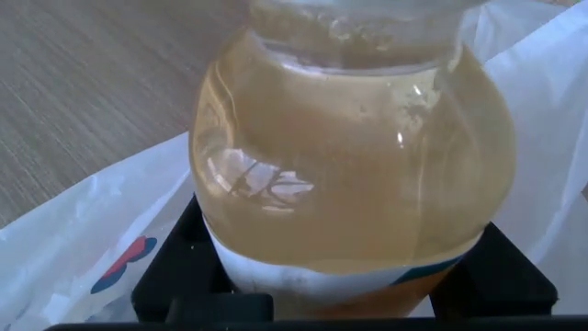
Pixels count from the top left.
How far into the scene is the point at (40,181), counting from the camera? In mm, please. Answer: ~162 mm
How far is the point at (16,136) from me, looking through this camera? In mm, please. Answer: ~175 mm
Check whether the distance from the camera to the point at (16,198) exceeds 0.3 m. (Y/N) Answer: N
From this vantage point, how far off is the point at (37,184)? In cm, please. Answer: ~16.1 cm
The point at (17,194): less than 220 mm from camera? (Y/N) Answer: Y
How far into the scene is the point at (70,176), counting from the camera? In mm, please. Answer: ~165 mm
